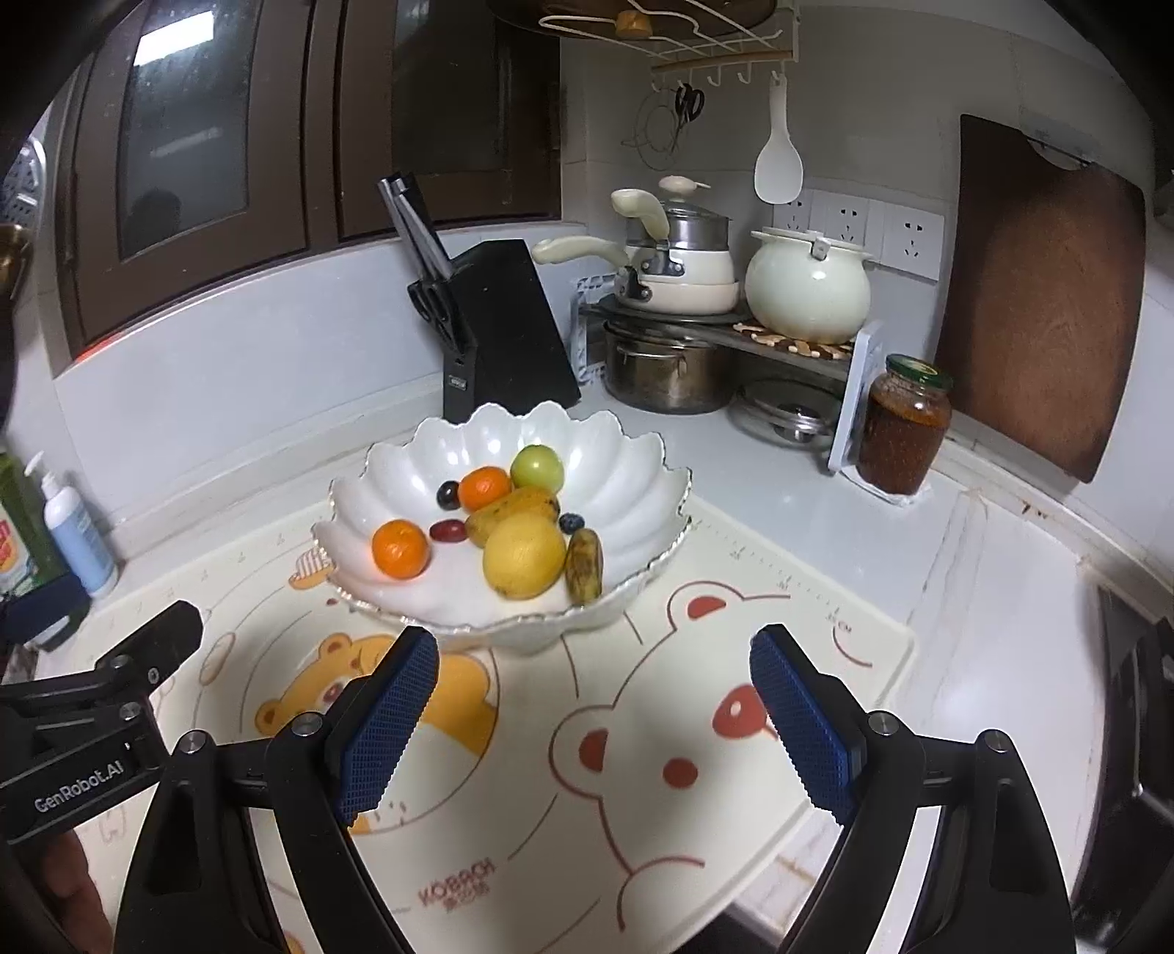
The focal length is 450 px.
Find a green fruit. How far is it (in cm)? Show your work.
Location: (538, 468)
Edges: (512, 461), (564, 475)
Apparent span = √((564 − 512)² + (475 − 461)²) = 54 px
True span ≈ 4.7 cm
Depth = focal length × true span ÷ apparent span = 450 × 4.7 ÷ 54 = 39.2 cm
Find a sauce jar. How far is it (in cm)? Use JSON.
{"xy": [905, 426], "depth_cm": 38.7}
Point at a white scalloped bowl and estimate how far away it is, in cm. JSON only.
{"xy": [624, 470], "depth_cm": 40.1}
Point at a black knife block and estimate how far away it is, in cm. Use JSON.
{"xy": [507, 331], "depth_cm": 48.1}
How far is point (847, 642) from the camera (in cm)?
28.3
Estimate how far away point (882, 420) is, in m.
0.410
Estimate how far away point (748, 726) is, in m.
0.238
